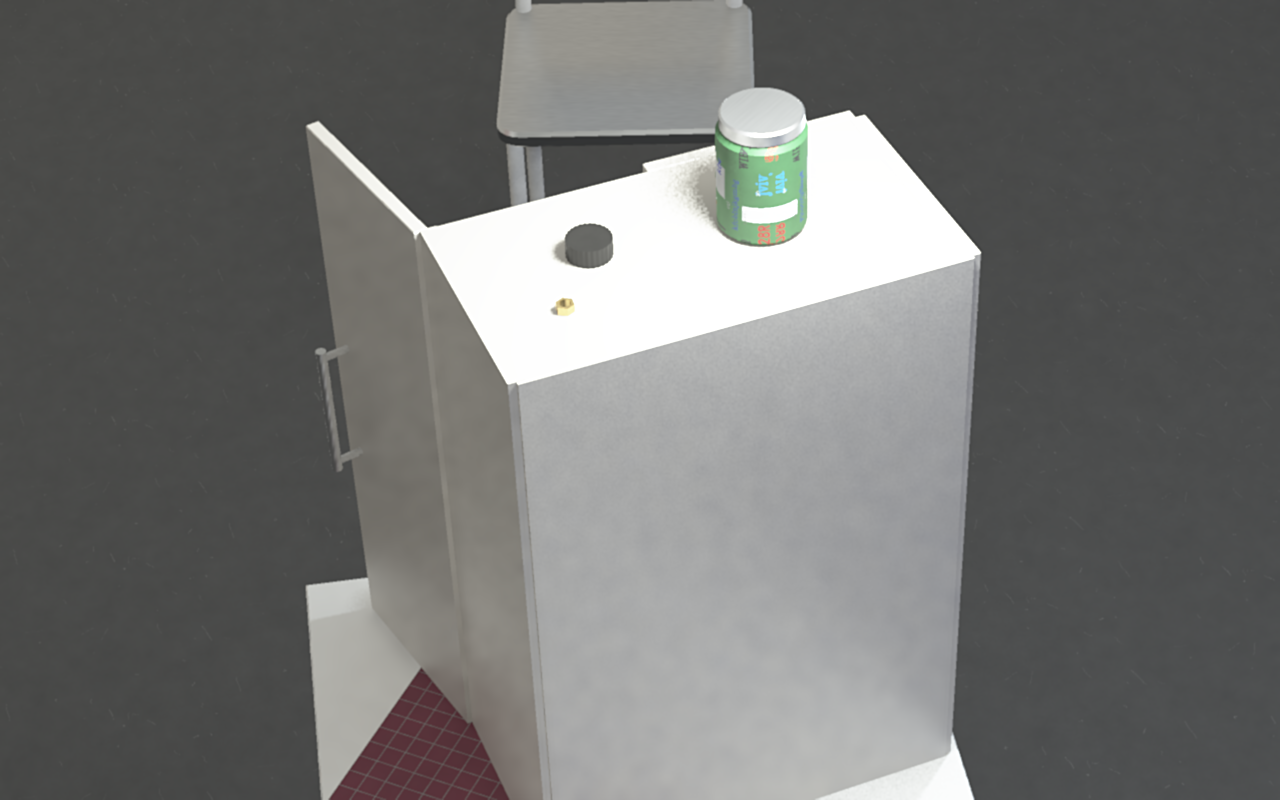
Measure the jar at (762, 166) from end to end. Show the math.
Physical size ≈ 14.0 cm
Edges: (762, 88), (762, 244)
Size in pixels = 244 - 88 = 156 px
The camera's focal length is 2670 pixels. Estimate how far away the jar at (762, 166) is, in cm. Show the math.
Depth = focal length · physical size / size in pixels = 2670 · 14.0 / 156 = 239.6 cm
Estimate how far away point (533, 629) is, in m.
2.488
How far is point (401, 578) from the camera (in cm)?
289.8
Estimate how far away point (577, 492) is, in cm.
239.9
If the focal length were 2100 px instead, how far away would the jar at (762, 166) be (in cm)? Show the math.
Depth = focal length · physical size / size in pixels = 2100 · 14.0 / 156 = 188.5 cm
